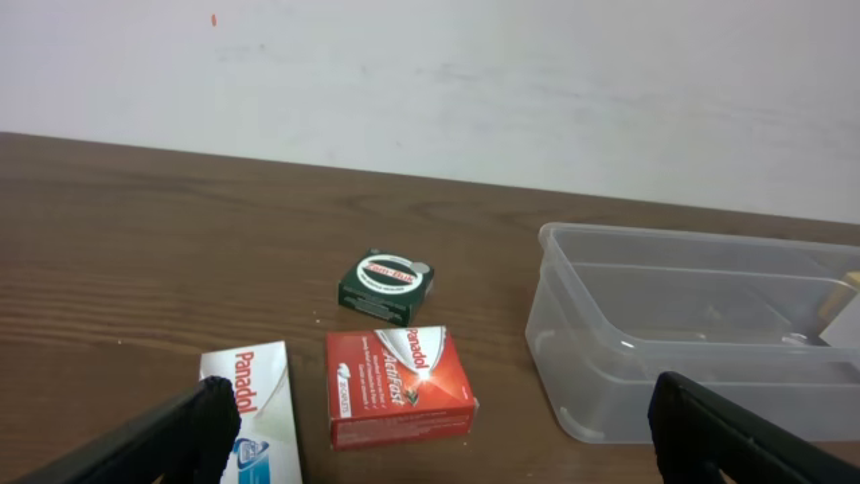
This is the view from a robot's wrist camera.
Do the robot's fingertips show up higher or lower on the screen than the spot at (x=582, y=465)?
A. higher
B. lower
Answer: A
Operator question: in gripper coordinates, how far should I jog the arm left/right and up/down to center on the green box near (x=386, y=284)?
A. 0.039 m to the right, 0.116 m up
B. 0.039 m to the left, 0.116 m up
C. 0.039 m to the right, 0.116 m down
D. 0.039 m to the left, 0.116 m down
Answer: D
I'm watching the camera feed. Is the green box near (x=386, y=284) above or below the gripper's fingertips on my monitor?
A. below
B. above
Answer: B
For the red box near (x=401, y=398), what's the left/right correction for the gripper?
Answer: 0.019 m to the left.
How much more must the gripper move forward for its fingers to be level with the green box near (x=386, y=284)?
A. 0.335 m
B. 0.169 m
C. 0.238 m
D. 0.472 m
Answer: C
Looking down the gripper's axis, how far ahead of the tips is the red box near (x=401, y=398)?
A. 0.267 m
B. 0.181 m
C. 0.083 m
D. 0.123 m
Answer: D
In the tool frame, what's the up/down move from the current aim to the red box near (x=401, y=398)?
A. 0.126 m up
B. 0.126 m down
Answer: B
